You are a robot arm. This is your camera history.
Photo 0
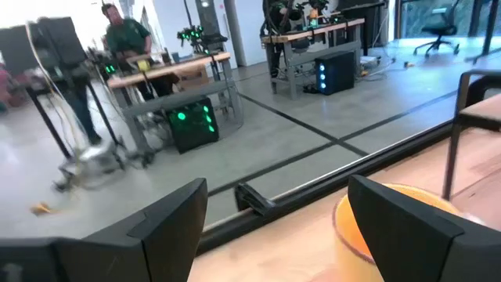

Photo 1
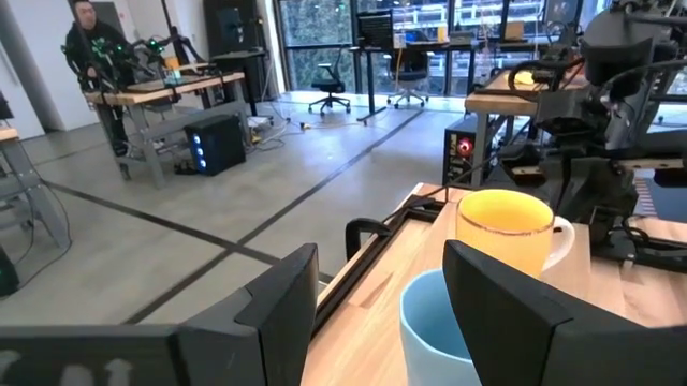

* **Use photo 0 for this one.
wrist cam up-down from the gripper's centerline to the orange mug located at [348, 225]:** down by 0.077 m
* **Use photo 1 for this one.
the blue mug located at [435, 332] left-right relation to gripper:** right
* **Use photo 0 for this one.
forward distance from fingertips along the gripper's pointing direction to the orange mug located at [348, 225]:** 0.074 m
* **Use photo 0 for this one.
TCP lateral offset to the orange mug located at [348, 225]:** right by 0.067 m
